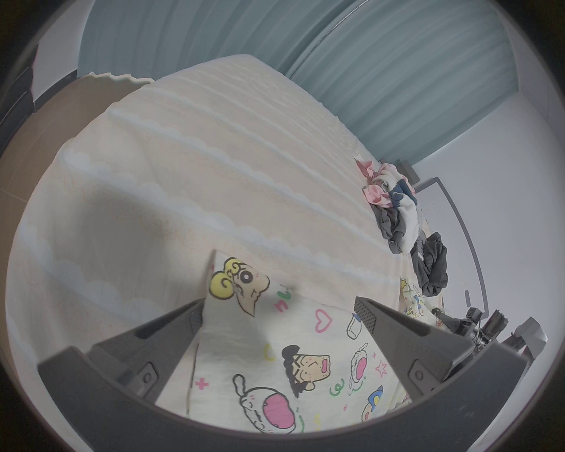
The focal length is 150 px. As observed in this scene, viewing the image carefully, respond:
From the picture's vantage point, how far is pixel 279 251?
0.140 m

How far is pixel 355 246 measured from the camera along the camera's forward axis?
0.227m

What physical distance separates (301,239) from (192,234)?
10.7cm

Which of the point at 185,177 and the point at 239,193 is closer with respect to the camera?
the point at 185,177

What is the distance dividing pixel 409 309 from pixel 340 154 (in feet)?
1.425

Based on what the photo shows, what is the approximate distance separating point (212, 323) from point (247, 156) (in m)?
0.171

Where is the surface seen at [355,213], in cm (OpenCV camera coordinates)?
(14.5, -2.4, 28.4)

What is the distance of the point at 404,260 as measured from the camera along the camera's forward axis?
1.289ft

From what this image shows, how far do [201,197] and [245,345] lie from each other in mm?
117

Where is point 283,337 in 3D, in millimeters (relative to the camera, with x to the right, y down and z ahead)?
(2, 89, 104)

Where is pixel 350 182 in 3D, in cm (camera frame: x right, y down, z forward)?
(16.6, -10.7, 34.7)

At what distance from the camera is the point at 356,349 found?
0.443 feet

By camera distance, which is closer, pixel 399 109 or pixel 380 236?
pixel 380 236

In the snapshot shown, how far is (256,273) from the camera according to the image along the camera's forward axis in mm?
115

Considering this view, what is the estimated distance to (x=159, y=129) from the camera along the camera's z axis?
4.58 inches

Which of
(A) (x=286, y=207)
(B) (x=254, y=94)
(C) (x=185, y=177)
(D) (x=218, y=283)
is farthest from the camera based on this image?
(B) (x=254, y=94)

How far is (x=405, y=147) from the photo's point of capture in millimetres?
1248

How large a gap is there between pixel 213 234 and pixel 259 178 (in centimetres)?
8.7

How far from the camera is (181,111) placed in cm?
14.2

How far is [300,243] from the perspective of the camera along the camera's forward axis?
0.526ft

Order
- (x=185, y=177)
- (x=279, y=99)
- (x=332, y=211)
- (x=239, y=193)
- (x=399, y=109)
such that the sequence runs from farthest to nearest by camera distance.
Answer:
(x=399, y=109) → (x=279, y=99) → (x=332, y=211) → (x=239, y=193) → (x=185, y=177)

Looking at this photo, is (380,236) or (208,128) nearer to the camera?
(208,128)

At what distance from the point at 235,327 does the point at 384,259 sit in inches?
12.60
